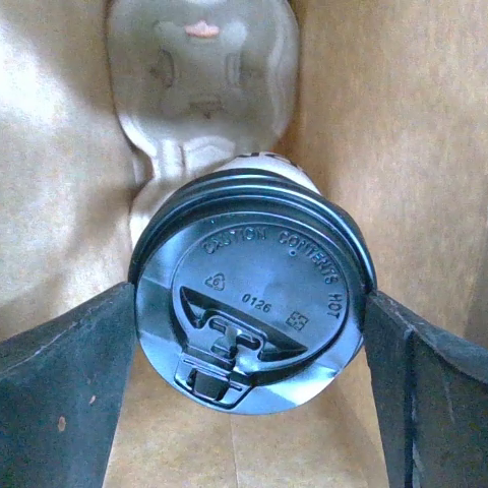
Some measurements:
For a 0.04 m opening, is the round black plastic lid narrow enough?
no

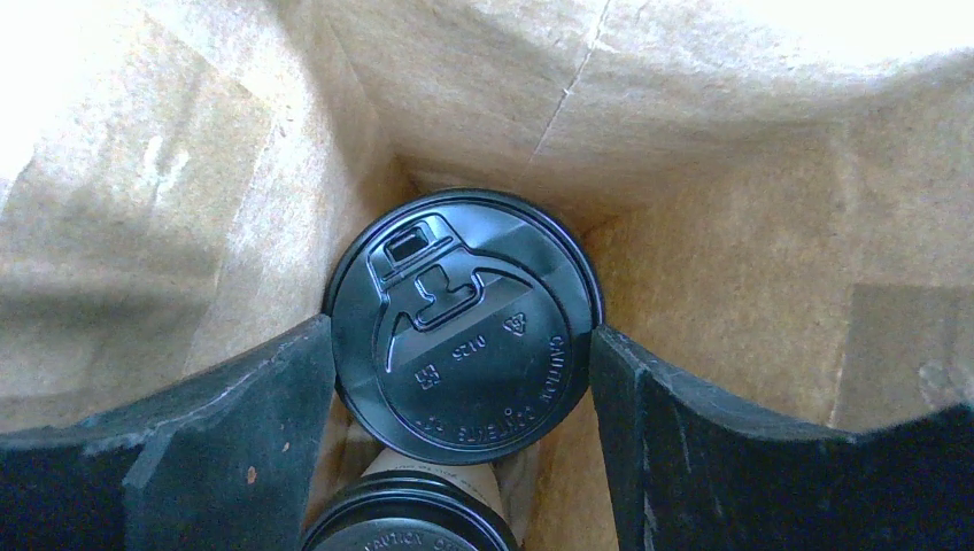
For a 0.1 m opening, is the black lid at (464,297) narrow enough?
yes

